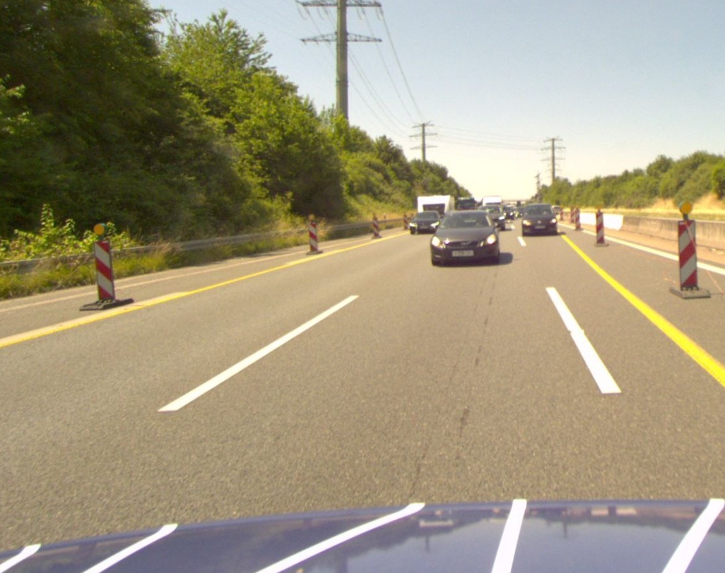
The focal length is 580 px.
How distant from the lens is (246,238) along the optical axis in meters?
25.8

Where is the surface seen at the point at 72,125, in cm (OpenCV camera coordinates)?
(-994, -599, 2414)

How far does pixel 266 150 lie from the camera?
114 feet

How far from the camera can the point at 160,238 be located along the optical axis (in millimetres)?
23972

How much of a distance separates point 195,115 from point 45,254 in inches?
576

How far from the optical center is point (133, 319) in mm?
11350

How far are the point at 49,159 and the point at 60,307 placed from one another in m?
11.4

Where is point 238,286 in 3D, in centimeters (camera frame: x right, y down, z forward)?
(-264, -8, 1506)

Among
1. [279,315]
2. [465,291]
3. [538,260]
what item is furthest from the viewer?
[538,260]

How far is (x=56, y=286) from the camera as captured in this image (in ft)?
53.1

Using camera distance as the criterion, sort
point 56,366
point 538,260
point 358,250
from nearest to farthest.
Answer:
point 56,366 → point 538,260 → point 358,250

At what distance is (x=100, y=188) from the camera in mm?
22848

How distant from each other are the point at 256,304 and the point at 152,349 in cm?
348

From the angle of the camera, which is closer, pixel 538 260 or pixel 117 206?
pixel 538 260

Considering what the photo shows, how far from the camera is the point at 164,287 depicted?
634 inches

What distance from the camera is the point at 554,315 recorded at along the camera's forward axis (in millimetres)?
8311

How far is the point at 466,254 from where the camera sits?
14.7m

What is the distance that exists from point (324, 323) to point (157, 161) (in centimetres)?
2148

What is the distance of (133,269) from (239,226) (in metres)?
10.6

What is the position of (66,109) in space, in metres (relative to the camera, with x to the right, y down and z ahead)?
(-10.43, -6.75, 24.72)

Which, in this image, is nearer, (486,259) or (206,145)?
(486,259)

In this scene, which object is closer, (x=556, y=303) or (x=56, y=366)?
(x=56, y=366)

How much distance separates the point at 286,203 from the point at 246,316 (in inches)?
1149
